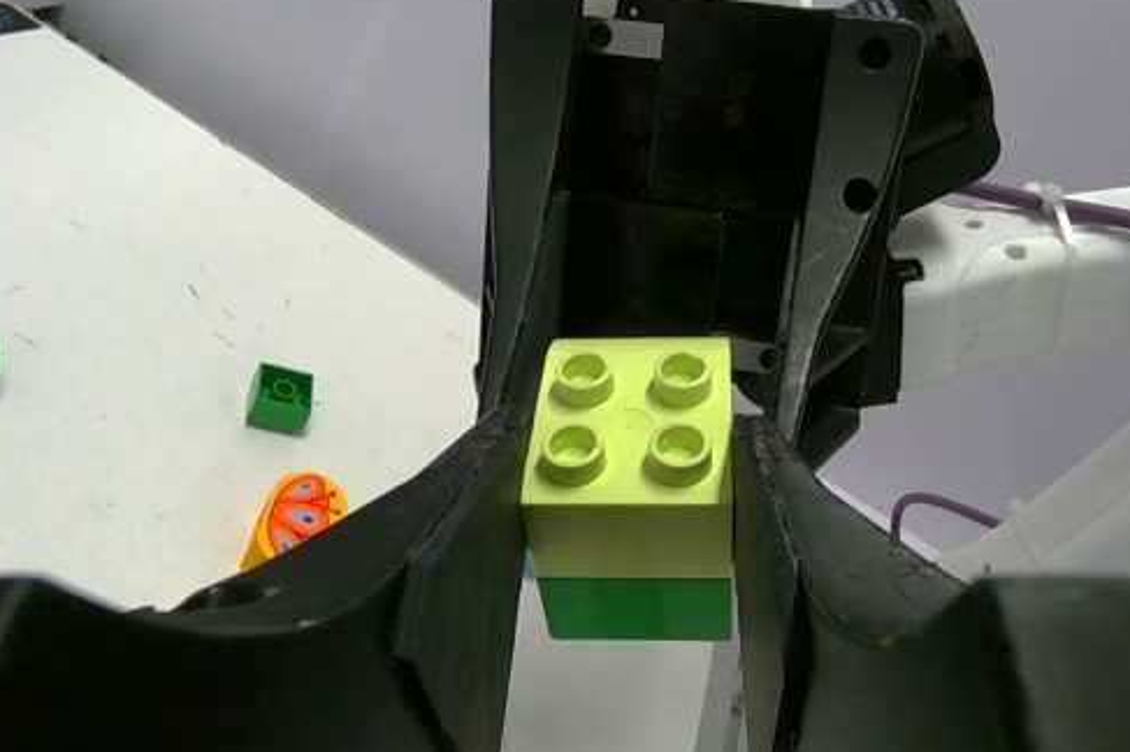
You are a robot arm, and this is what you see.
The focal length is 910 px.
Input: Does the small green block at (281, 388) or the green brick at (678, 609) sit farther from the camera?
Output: The small green block.
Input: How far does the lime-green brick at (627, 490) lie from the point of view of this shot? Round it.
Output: 0.13 meters.
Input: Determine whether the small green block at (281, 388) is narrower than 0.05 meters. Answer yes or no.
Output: Yes.
